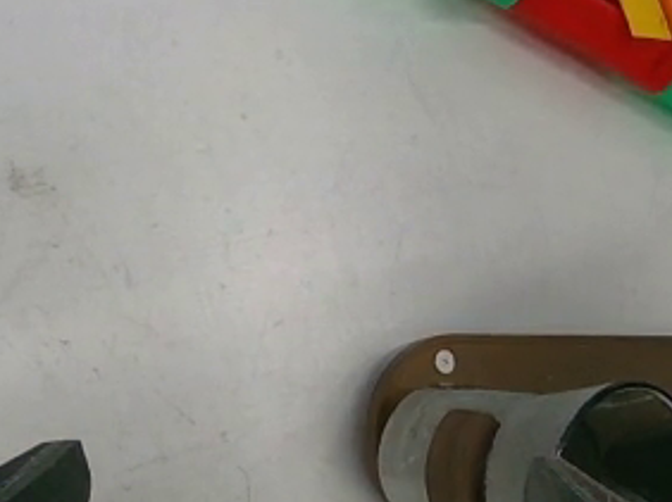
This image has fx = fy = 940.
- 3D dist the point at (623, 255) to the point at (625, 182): 2 inches
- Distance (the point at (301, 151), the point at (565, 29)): 7 inches
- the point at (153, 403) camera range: 16 inches
